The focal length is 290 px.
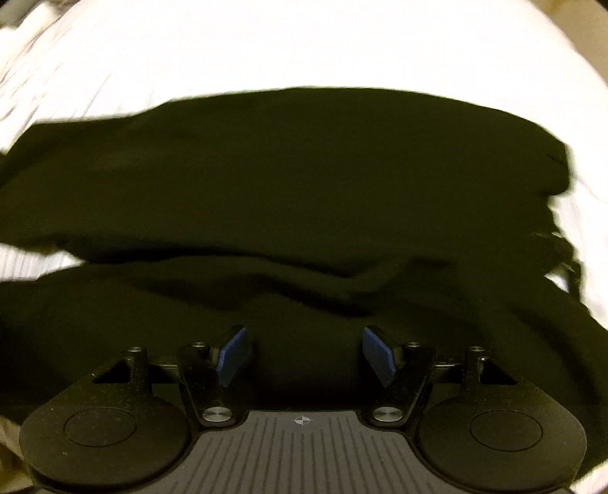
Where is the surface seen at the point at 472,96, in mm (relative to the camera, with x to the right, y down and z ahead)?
(223, -204, 308)

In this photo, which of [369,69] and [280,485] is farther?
[369,69]

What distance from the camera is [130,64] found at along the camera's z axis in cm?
35.2

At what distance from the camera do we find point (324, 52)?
32.8cm

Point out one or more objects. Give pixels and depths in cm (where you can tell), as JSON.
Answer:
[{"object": "black garment", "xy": [303, 187]}, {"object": "sheet", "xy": [264, 52], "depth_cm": 33.2}]

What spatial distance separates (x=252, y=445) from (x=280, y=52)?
0.413 metres

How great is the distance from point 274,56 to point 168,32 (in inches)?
9.64

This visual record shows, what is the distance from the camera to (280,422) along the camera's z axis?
56mm

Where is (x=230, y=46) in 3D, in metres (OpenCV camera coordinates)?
(-0.102, -0.289, 0.341)

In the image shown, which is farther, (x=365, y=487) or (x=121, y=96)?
(x=121, y=96)

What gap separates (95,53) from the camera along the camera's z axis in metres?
0.393

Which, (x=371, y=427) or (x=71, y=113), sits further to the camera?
(x=71, y=113)

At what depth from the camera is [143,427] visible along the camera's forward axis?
0.048 meters

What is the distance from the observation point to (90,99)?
0.333 m

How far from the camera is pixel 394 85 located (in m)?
0.307

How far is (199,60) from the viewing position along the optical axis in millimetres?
334

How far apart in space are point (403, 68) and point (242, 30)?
246 millimetres

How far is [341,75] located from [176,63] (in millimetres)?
238
